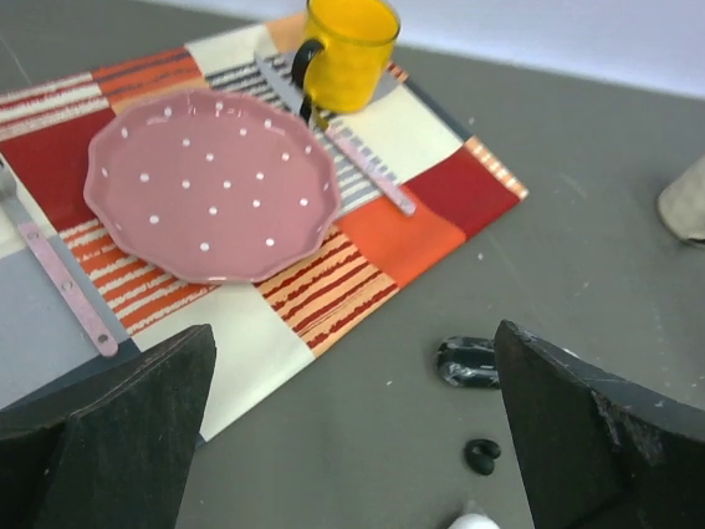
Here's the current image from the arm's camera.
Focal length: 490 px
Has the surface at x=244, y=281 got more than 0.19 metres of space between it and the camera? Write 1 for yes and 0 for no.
1
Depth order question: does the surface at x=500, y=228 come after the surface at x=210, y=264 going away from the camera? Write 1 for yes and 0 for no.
1
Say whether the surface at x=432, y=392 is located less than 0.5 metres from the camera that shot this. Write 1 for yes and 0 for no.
1
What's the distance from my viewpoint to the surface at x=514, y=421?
0.131 metres
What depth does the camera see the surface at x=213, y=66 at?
0.472 metres
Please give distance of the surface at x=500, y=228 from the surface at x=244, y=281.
0.262 metres
